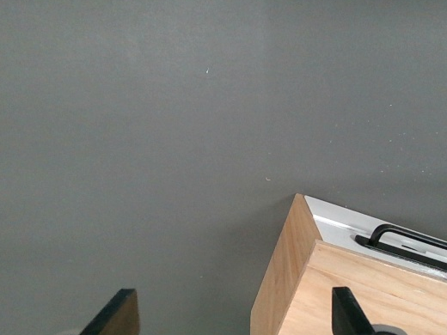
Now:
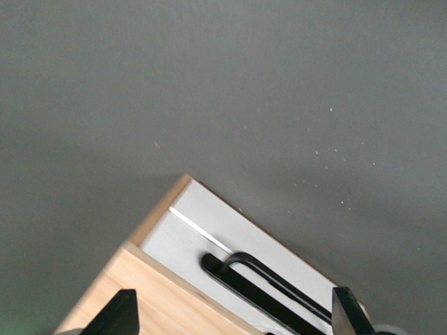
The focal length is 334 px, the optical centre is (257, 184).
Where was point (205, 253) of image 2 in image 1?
[355, 236]
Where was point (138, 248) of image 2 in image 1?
[322, 241]
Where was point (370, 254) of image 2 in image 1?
out of view
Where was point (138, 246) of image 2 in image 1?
[321, 239]
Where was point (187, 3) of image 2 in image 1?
[263, 69]
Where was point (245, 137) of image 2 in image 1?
[332, 148]
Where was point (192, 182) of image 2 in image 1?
[305, 196]
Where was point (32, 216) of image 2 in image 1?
[184, 270]
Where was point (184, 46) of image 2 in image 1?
[268, 99]
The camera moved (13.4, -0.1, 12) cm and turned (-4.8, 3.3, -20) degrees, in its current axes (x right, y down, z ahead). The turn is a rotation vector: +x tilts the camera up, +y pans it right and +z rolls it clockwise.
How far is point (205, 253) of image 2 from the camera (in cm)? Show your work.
Match in image 1: (355, 236)
Lens distortion: small
Without the rotation = (355, 236) rotated by (4.8, -3.3, 20) degrees = (315, 234)
Parallax in x = 315 - 205 = 110 px
Pixels from centre = 315 - 257 = 58 px
Depth = (focal length * move right - pixels from centre * move ahead) / parallax = (334 * 13.4 - 58 * 12) / 110 = (4475.6 - 696) / 110 = 3779.6 / 110 = 34.4 cm
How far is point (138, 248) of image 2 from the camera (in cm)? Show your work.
Match in image 1: (322, 241)
Lens distortion: small
Without the rotation = (322, 241) rotated by (4.8, -3.3, 20) degrees = (284, 228)
Parallax in x = 284 - 138 = 146 px
Pixels from centre = 284 - 257 = 27 px
Depth = (focal length * move right - pixels from centre * move ahead) / parallax = (334 * 13.4 - 27 * 12) / 146 = (4475.6 - 324) / 146 = 4151.6 / 146 = 28.4 cm
